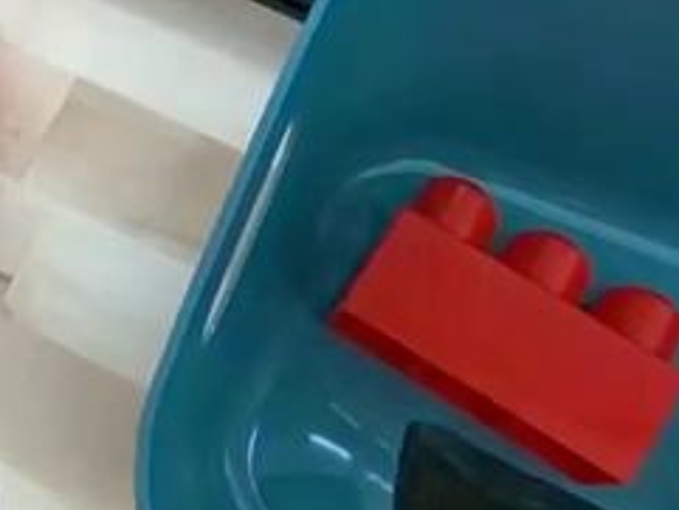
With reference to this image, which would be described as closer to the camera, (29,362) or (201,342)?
(201,342)

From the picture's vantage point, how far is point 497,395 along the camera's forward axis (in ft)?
0.909

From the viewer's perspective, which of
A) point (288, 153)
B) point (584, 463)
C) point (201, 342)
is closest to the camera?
point (201, 342)

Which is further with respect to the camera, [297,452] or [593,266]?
[593,266]

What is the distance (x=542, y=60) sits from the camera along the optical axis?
269 millimetres

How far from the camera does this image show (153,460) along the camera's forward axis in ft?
0.577

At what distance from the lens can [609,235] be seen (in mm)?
326

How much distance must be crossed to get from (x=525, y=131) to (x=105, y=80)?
139 mm

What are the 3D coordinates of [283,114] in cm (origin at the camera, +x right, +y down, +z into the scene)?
(-1.3, -3.0, 20.2)

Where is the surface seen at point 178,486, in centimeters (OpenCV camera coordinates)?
(-3.5, 5.1, 19.8)

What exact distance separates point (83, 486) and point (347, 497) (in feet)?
0.280

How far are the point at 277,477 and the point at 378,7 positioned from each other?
0.147 metres

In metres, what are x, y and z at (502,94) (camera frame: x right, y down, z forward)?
(0.045, -0.046, 0.285)

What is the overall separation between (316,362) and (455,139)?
83 mm

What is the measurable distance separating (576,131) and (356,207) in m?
0.069

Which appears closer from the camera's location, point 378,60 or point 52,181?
point 378,60

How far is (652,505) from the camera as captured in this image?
0.313 meters

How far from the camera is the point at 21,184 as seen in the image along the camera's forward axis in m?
0.303

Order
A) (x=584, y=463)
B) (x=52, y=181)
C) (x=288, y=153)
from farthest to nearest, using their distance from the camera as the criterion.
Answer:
(x=52, y=181) > (x=584, y=463) > (x=288, y=153)

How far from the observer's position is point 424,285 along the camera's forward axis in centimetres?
28.1

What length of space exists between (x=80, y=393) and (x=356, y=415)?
9.0 centimetres

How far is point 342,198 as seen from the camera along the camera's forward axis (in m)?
0.312

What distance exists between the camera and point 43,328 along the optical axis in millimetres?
294
